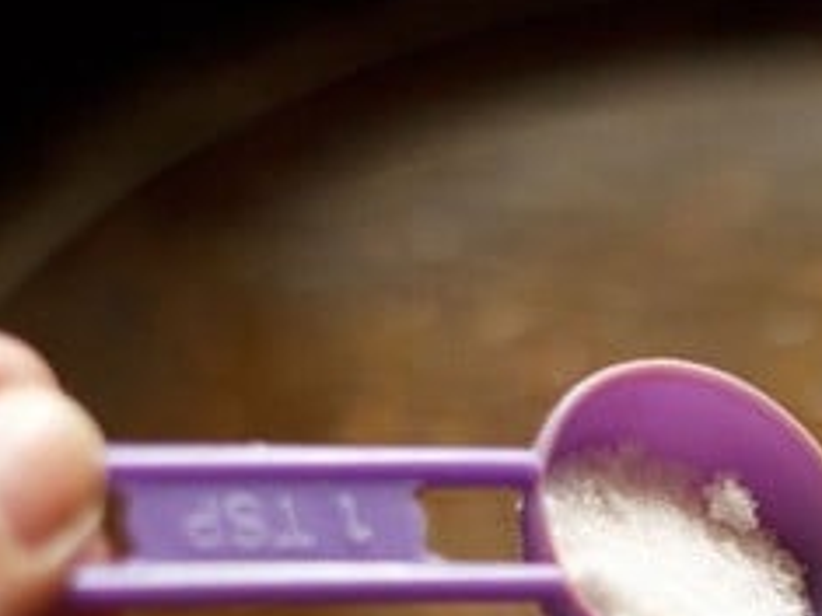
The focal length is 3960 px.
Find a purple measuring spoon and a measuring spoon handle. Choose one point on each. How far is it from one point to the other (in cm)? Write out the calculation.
Purple measuring spoon: pixel (390, 551), depth ≈ 34.6 cm
Measuring spoon handle: pixel (299, 526), depth ≈ 34.1 cm
Gap across the image ≈ 0.7 cm
Depth gap = 34.6 - 34.1 = 0.5 cm
Distance = √(gap across the image² + depth gap²) = √(0.7² + 0.5²) = 0.9 cm
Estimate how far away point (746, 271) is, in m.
0.475
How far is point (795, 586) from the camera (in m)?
0.380
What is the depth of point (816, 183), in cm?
48.7
